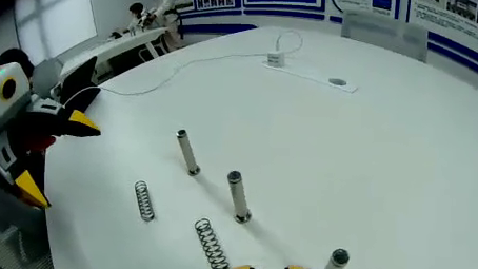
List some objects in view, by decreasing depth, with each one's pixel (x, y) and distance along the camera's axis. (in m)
white chair: [398, 36]; 0.777 m
white power strip: [275, 59]; 0.504 m
metal pin: [193, 168]; 0.251 m
metal spring: [144, 203]; 0.223 m
metal pin: [242, 214]; 0.203 m

